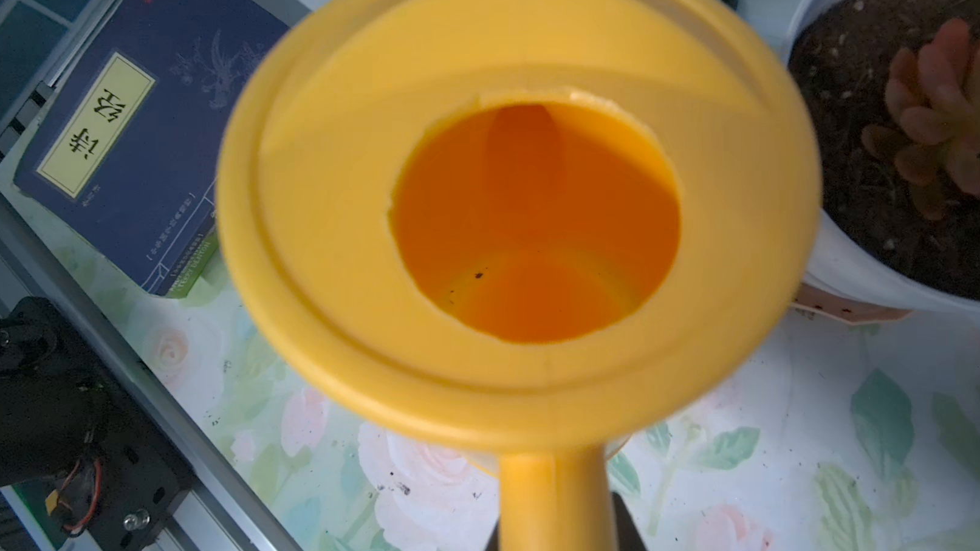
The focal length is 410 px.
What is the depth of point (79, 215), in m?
0.271
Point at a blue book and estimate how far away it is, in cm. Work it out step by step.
Location: (119, 158)
Endpoints: (88, 240), (251, 1)
Apparent span = √((251 − 88)² + (240 − 1)²) = 289 px
True span ≈ 18.2 cm
Depth = focal length × true span ÷ apparent span = 410 × 18.2 ÷ 289 = 25.8 cm
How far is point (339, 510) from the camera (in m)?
0.262
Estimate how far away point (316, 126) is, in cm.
6.3
